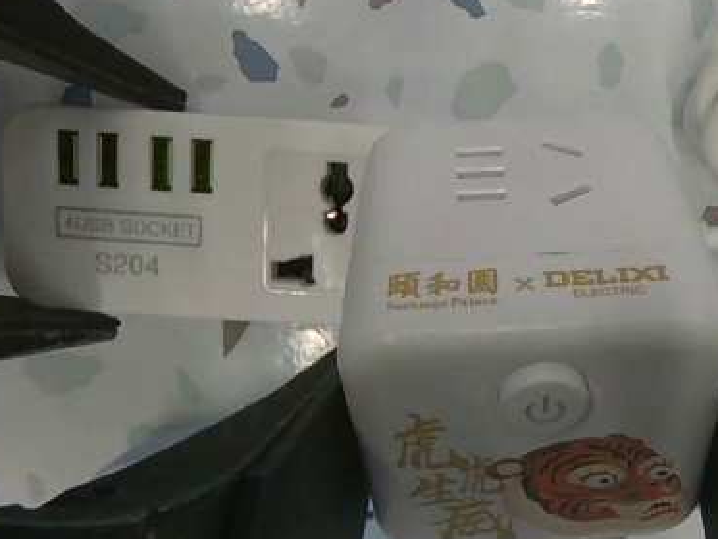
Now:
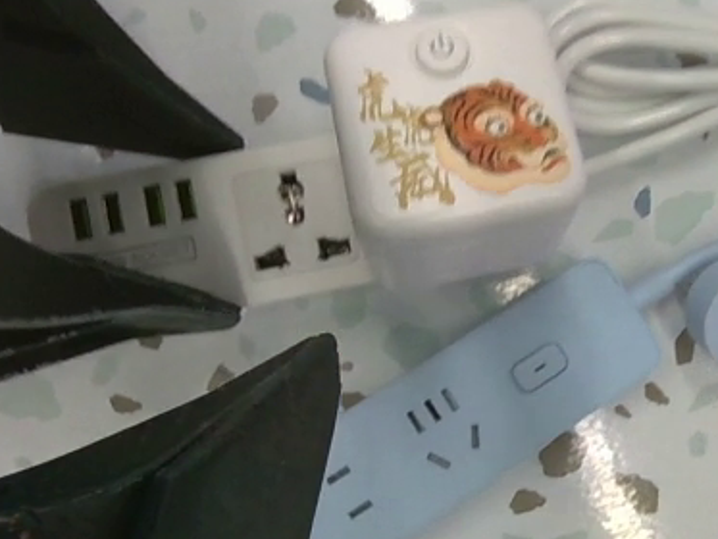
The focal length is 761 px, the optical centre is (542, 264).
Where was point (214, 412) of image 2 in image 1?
on the gripper
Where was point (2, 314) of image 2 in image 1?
moved
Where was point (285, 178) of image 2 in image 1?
moved
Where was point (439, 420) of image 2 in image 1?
hidden
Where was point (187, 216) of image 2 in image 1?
moved
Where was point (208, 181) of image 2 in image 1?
moved
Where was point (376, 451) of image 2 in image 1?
hidden
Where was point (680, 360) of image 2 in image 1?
out of view
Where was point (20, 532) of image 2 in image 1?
on the gripper
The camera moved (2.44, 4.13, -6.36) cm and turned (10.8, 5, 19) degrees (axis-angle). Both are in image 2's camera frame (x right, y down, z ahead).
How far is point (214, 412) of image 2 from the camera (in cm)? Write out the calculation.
Match in image 1: it moves with the camera, so can't triangulate
Estimated depth ~ 10.3 cm
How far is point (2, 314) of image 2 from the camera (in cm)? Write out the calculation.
Match in image 1: it moved, so can't triangulate
Estimated depth ~ 14.4 cm
